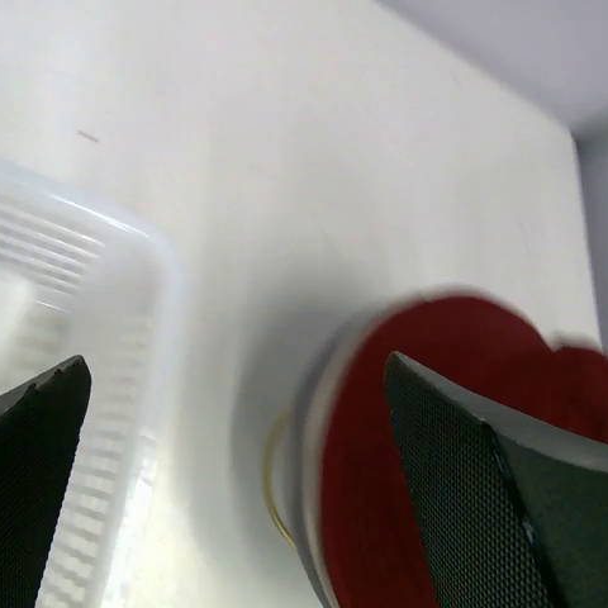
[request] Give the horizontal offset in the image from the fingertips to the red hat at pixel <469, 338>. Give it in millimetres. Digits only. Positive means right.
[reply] 165
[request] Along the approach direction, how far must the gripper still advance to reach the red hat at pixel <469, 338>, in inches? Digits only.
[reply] 4.9
